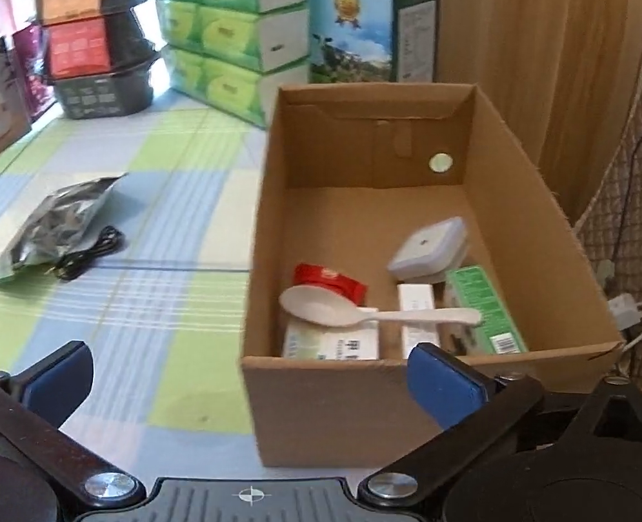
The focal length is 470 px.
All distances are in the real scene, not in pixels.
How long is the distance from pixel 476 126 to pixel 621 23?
549 millimetres

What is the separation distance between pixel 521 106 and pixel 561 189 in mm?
235

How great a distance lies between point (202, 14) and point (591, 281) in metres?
0.594

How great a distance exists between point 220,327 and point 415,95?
0.300 m

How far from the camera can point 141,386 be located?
366 mm

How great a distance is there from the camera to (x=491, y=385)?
0.320 ft

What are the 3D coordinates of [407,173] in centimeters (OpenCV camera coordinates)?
(10.0, -9.9, 54.2)

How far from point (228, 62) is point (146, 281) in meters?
0.350

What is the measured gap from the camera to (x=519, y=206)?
15.23 inches

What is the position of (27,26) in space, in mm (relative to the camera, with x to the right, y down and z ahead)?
(-479, -391, 626)

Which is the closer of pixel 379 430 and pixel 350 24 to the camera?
pixel 379 430

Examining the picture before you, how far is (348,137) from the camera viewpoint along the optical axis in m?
0.508

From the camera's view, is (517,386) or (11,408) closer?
(11,408)

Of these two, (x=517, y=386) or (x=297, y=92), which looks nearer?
(x=517, y=386)

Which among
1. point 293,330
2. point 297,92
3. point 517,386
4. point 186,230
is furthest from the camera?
point 186,230

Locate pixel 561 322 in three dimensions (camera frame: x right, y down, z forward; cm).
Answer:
(17.0, 4.4, 30.7)

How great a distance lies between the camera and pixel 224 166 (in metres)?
0.599

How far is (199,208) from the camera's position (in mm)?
536

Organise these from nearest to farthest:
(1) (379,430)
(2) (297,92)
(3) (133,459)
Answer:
(1) (379,430), (3) (133,459), (2) (297,92)

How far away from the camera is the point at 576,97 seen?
0.808 m

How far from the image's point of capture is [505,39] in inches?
28.97

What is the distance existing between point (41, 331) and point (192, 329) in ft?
0.497

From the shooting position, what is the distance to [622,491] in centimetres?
5.4
